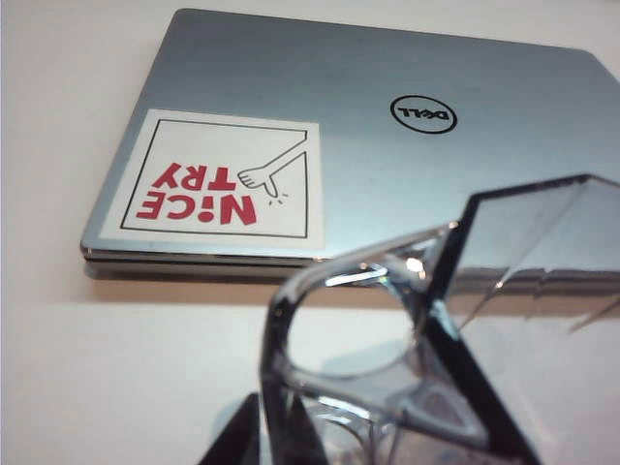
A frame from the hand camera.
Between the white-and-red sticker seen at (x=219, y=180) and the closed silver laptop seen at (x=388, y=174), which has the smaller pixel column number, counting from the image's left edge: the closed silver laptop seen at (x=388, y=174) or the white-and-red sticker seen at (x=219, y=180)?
The white-and-red sticker.
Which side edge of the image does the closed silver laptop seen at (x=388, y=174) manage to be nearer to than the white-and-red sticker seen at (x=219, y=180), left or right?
Right.
